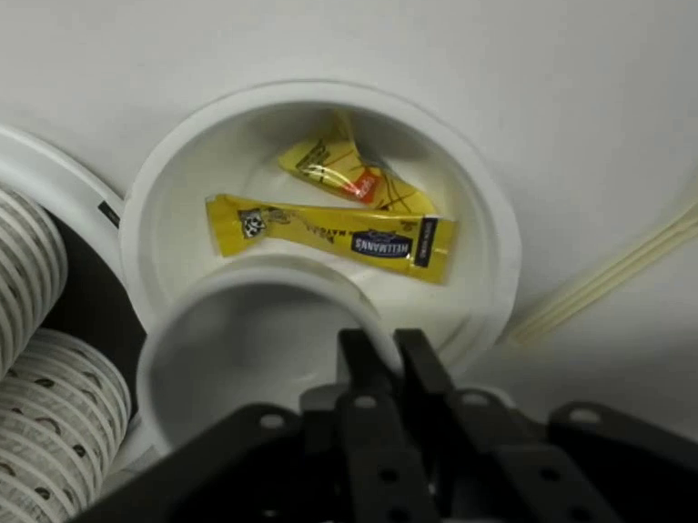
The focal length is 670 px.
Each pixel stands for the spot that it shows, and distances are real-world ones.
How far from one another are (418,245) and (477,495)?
0.167m

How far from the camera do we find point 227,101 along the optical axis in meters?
0.219

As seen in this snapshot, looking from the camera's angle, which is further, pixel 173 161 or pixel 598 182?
pixel 598 182

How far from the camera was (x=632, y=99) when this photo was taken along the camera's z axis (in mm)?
268

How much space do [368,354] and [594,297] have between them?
189mm

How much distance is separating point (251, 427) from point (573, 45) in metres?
0.205

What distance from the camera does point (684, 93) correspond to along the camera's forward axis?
266mm

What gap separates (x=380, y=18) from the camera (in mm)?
257

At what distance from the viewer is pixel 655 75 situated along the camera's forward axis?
264 millimetres

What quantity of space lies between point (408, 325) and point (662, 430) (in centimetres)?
17.2

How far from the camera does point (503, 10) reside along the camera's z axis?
0.254 m

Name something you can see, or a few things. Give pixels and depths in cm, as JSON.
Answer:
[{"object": "small white mug", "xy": [243, 348], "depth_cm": 20.1}, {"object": "bowl", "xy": [169, 190], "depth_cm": 25.1}]

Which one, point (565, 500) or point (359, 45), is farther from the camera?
point (359, 45)

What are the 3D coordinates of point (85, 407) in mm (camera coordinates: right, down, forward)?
(-123, 69, 298)

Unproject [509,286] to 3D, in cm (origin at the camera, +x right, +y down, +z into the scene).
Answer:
(5.8, 0.9, 25.4)

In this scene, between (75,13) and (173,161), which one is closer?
(173,161)

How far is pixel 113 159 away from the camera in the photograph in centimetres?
29.2

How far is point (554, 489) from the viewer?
0.098m
